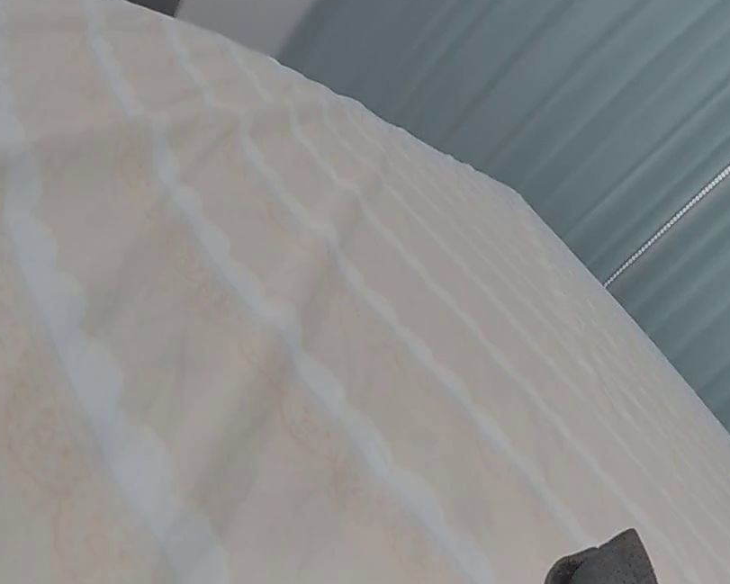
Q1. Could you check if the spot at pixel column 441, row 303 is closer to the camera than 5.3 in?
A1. no

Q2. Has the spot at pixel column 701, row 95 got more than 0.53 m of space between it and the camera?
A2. yes

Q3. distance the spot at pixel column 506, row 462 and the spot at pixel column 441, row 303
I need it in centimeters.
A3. roughly 12.7 cm

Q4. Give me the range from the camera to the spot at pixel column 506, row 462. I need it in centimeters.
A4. roughly 20.5 cm

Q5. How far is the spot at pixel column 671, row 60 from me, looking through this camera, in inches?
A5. roughly 43.3 in

